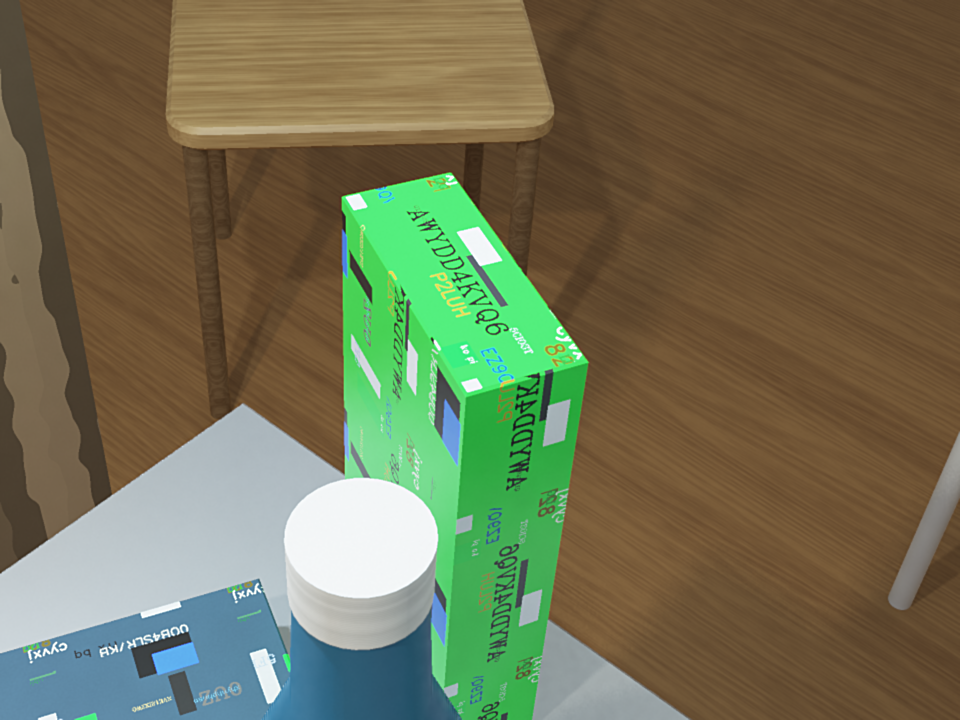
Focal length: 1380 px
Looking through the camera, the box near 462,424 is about 37.3 cm away.
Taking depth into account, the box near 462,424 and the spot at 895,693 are 134.9 cm apart.
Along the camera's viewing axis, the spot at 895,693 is 158.1 cm out.
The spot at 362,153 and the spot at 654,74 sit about 59.0 cm from each other.
